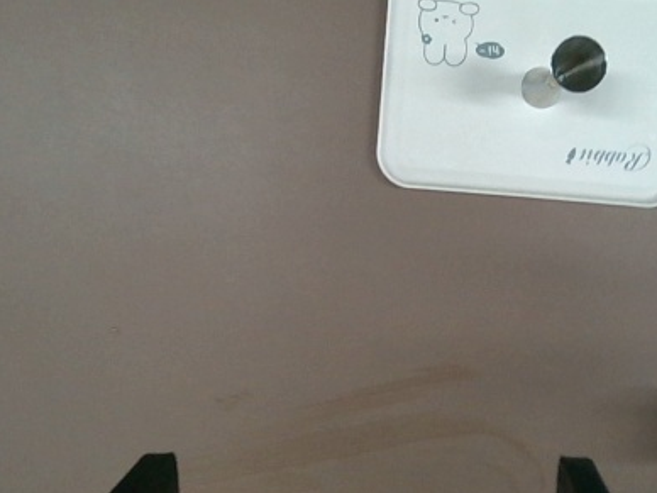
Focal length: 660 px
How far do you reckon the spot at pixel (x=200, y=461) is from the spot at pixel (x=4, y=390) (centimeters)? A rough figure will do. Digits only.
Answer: 20
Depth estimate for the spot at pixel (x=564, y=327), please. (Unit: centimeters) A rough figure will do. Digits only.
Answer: 65
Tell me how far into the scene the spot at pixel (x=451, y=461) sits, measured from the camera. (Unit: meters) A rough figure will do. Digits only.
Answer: 0.67
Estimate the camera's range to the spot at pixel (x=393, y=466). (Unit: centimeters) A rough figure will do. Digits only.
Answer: 67
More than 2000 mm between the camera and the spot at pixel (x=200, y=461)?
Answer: no
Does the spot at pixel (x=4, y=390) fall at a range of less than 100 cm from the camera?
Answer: yes
